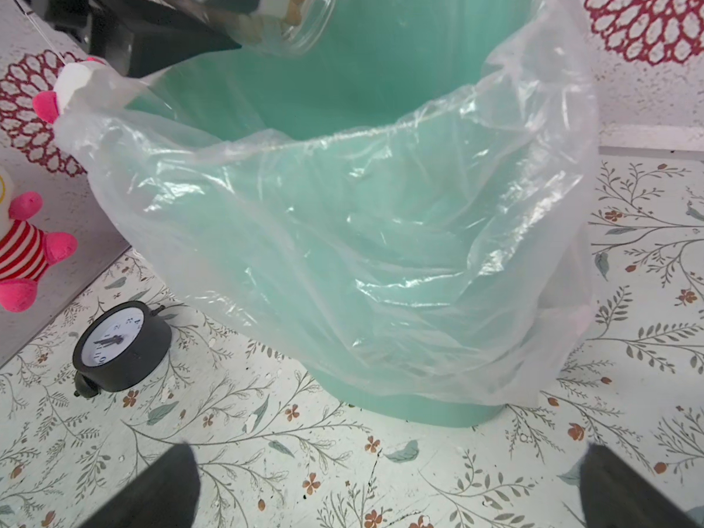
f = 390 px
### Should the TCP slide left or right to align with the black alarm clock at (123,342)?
left

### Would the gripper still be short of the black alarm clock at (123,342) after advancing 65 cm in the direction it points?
no

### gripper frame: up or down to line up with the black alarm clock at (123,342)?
down

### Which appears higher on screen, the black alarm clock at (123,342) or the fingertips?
the black alarm clock at (123,342)

